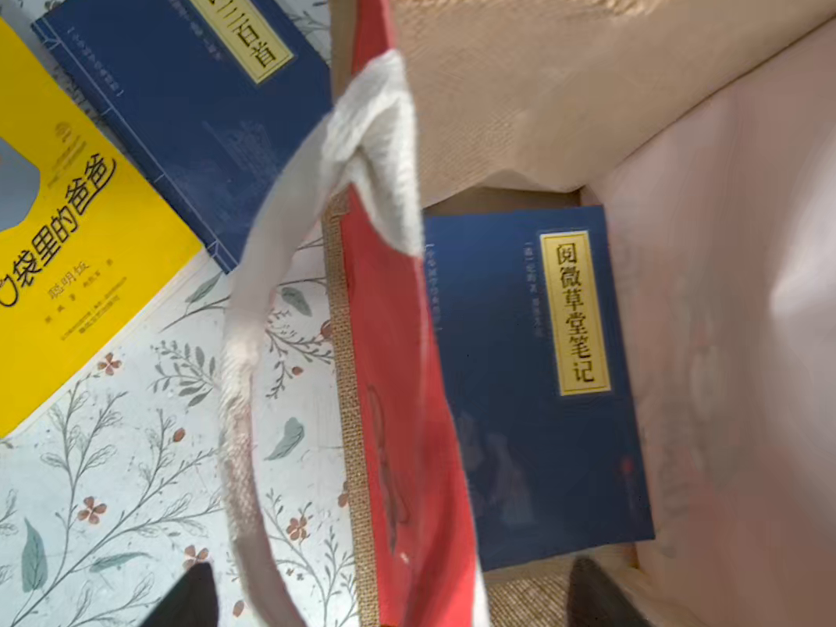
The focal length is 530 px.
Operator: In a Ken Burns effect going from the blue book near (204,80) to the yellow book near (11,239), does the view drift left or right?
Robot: left
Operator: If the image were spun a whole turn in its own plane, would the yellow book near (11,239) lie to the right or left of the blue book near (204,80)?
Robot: left
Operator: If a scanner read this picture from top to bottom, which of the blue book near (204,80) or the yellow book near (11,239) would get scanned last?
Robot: the yellow book
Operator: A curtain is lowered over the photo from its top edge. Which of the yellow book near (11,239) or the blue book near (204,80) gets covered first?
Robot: the blue book
